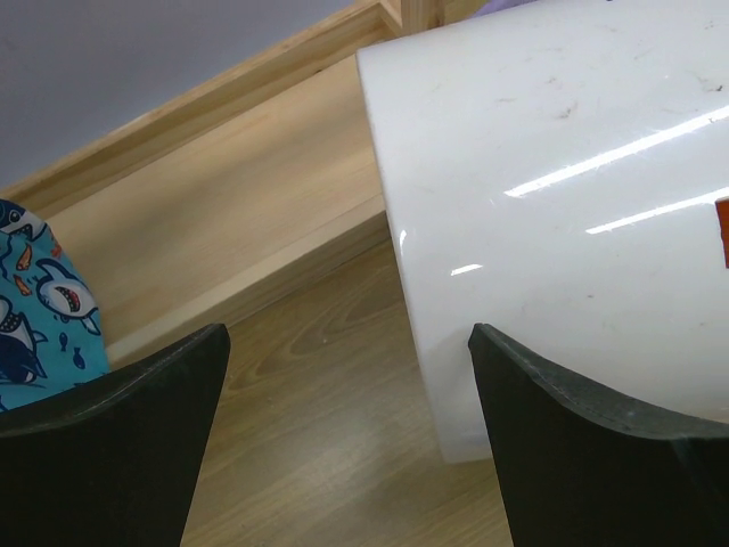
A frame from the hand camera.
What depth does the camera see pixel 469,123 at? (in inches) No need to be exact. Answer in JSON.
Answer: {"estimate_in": 6}
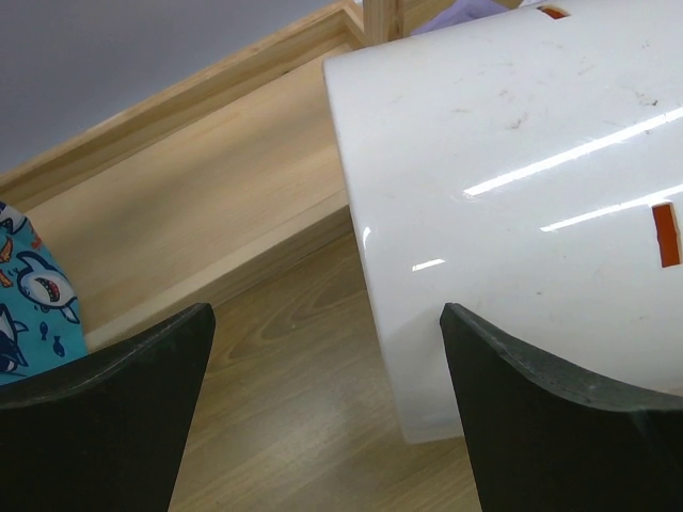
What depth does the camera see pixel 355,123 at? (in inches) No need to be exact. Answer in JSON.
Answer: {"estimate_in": 7}
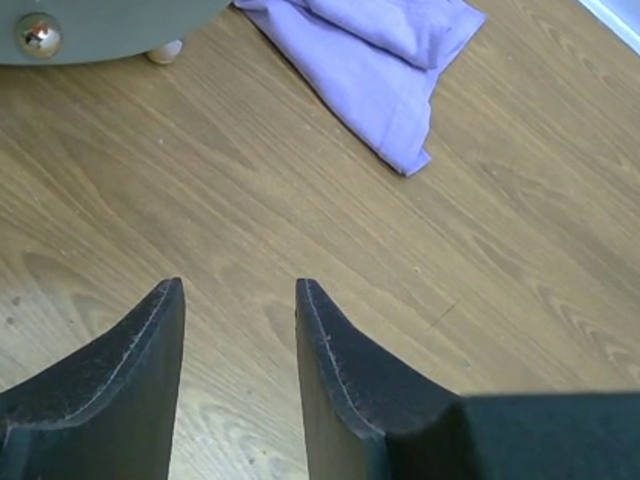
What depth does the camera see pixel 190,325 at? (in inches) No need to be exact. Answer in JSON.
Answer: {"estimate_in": 13}
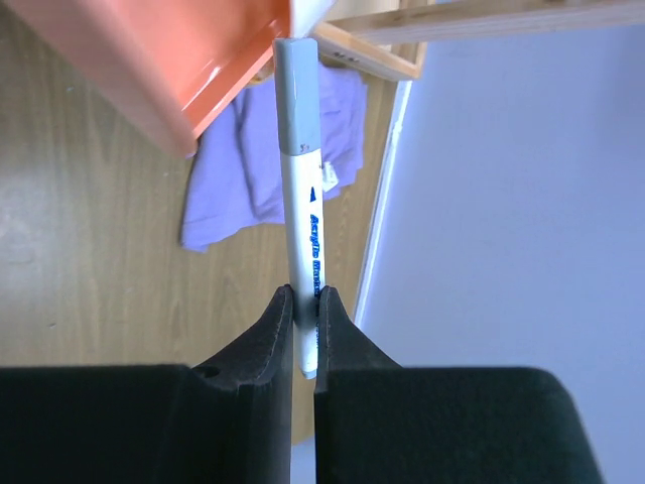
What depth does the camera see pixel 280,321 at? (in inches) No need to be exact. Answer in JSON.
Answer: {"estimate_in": 4}
